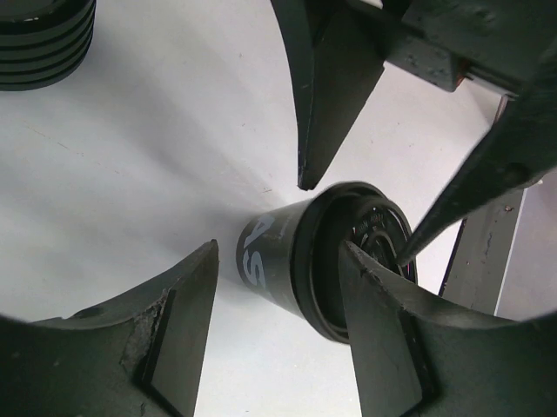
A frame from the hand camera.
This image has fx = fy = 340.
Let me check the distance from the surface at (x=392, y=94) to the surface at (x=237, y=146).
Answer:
8.1 inches
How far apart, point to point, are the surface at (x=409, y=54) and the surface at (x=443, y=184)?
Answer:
12.2 inches
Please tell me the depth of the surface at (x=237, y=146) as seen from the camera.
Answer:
10.5 inches
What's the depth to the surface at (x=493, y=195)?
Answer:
4.5 inches
